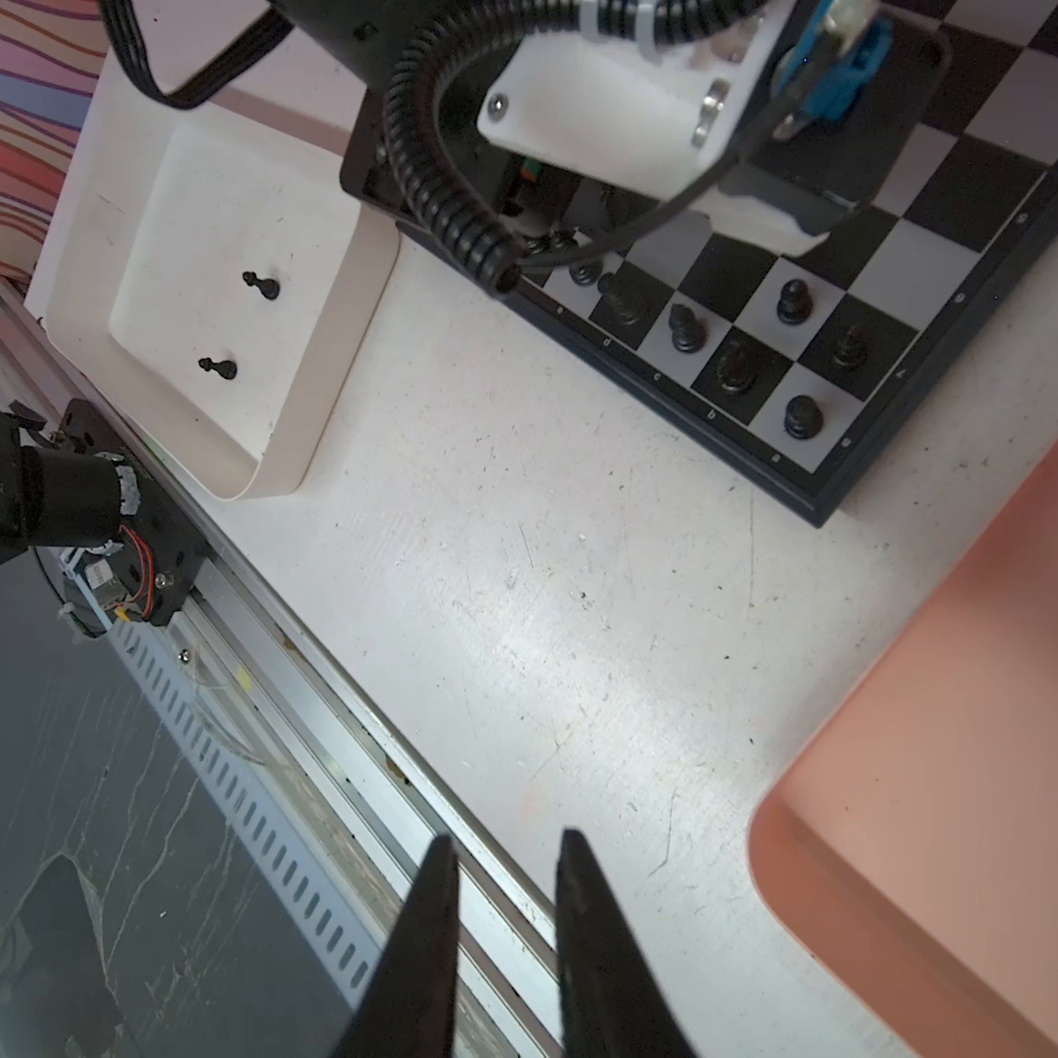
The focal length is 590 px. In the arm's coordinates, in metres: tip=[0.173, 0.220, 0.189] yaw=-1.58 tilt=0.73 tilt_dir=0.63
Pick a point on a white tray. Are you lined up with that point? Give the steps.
White tray: pixel (308, 365)
Where the gripper would land if it went straight down: (693, 692)
Gap right in the picture ≈ -0.189 m
Gap up in the picture ≈ 0.154 m
Picture right, in the arm's axes = (cos(yaw), sin(yaw)) = (cos(-1.58), sin(-1.58)) = (-0.009, -1.000)
Picture up, in the arm's axes = (-sin(yaw), cos(yaw)) = (1.000, -0.009)
Move = gap right * picture right + gap up * picture up = -0.189 * (-0.009, -1.000) + 0.154 * (1.000, -0.009) = (0.156, 0.188) m
Target = tip + move = (0.173, 0.220) + (0.156, 0.188) = (0.329, 0.408) m
Length of the move = sqrt(0.156^2 + 0.188^2) = 0.244 m
Lined up (within 0.02 m)? 0.244 >= 0.02, so no
